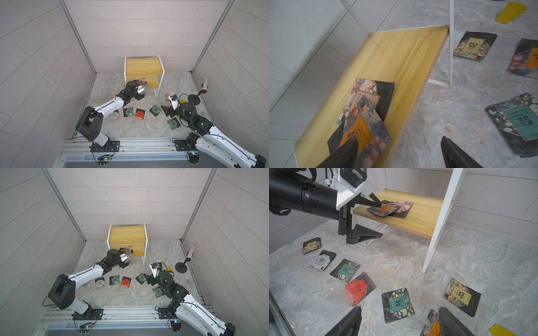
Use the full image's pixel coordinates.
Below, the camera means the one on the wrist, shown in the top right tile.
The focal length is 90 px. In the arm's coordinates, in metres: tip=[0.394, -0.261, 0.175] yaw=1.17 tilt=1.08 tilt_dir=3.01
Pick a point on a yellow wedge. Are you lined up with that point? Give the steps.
Yellow wedge: pixel (510, 12)
Spot straight below the gripper: (399, 141)
Error right in the picture ≈ 0.263 m
Error up in the picture ≈ 0.290 m
Picture right, in the arm's axes = (cos(yaw), sin(yaw)) = (cos(1.17), sin(1.17)) = (0.390, 0.921)
Picture up, in the arm's axes = (-sin(yaw), cos(yaw)) = (-0.921, 0.390)
Move = error right · picture right + error up · picture up = 0.263 · (0.390, 0.921) + 0.290 · (-0.921, 0.390) = (-0.165, 0.355) m
Goal = tip + move = (0.394, -0.261) + (-0.165, 0.355) = (0.229, 0.094) m
Length of the move = √((-0.165)² + 0.355²) = 0.391 m
Lined up (within 0.02 m)? 0.391 ≥ 0.02, so no
